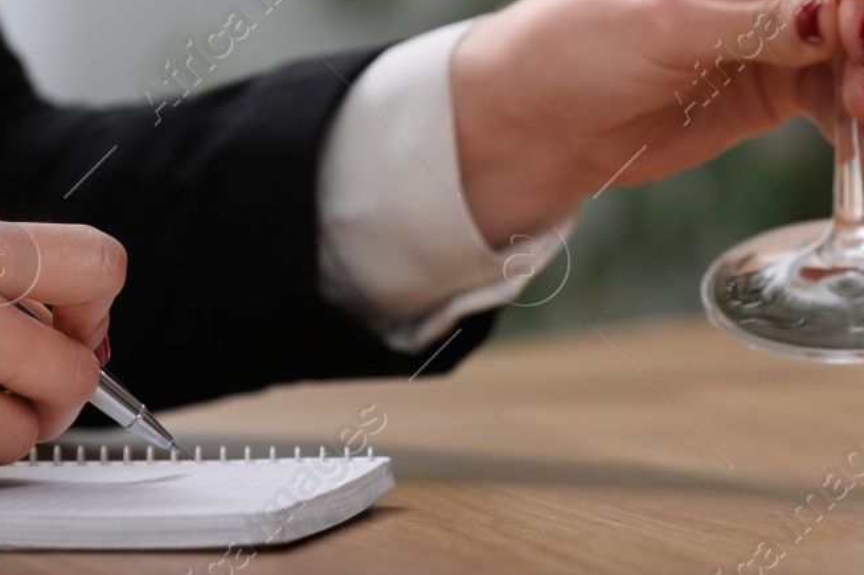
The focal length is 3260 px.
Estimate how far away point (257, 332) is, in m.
0.911
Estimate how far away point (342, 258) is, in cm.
93.6
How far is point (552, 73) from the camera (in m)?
0.917
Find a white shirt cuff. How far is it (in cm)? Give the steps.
Pixel: (409, 206)
Opposite edges: (388, 50), (430, 343)
Span in the image = √((430 − 388)² + (343 − 50)²) = 296 px
Real span ≈ 8.5 cm
Distance from the camera = focal length × real span / span in the image = 3260 × 8.5 / 296 = 93.6 cm
